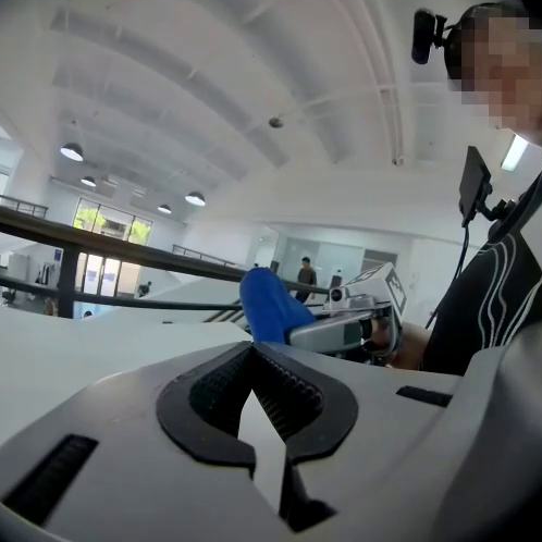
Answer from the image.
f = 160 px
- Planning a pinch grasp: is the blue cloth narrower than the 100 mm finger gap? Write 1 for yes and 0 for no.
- 1
